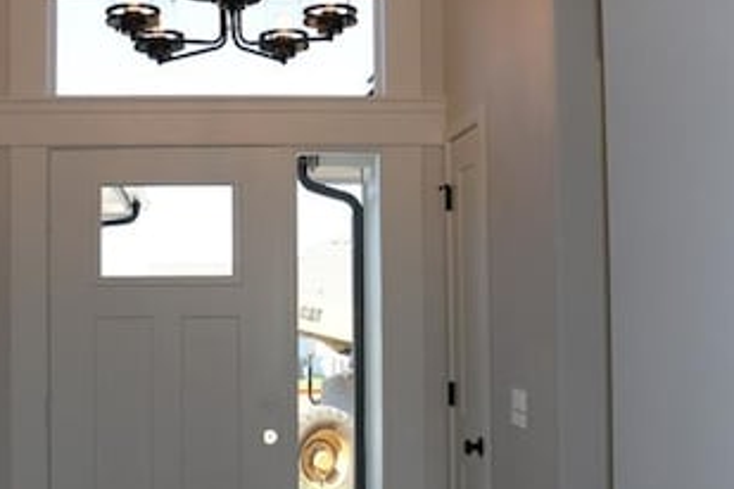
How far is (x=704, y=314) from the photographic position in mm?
1354

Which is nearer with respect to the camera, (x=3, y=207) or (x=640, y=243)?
(x=640, y=243)

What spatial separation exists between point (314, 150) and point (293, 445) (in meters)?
1.15

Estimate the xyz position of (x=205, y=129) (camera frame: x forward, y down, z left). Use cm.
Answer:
(340, -45, 63)

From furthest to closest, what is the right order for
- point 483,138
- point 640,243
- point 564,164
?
point 483,138, point 564,164, point 640,243

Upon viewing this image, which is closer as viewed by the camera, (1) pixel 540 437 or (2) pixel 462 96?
(1) pixel 540 437

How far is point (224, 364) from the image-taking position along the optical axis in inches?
134

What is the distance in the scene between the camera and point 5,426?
10.5 ft

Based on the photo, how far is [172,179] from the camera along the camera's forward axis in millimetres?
3398

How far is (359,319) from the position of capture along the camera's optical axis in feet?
12.0

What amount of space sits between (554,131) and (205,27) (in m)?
1.57

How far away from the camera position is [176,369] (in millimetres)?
3366

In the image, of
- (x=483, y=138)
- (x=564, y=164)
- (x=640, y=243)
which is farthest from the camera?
(x=483, y=138)

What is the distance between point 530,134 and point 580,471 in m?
0.99

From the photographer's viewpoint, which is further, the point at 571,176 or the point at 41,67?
the point at 41,67

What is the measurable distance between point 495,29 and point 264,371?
4.89ft

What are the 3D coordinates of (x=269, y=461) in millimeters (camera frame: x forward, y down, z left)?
(3406, 844, 380)

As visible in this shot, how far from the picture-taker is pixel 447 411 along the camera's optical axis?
3525mm

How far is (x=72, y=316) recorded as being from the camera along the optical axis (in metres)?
3.30

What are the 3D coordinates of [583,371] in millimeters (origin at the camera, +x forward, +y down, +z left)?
(2593, 354, -585)

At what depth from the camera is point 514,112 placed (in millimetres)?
2917

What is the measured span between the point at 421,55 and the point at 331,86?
37 cm

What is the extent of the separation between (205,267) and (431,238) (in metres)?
0.89
